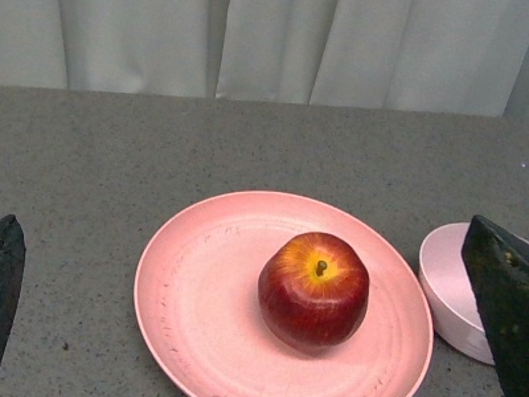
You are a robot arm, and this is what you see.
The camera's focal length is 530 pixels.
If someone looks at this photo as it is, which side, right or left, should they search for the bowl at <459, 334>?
right
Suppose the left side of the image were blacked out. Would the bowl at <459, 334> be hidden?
no
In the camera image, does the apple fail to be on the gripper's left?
yes
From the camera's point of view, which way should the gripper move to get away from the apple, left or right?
left
